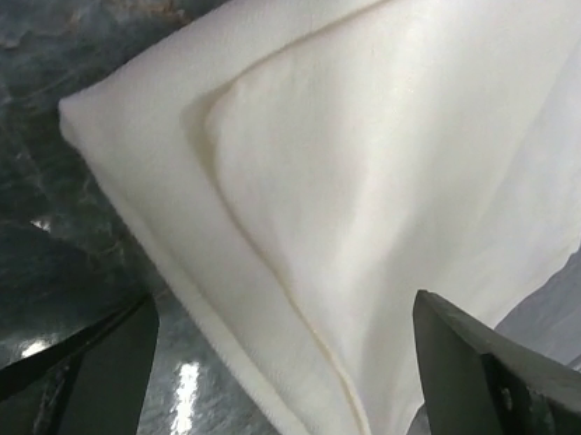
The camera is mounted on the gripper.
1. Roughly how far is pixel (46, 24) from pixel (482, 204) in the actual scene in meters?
0.186 metres
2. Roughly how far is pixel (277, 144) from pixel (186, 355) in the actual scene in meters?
0.074 metres
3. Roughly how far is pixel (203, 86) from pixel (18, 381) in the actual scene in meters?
0.070 metres
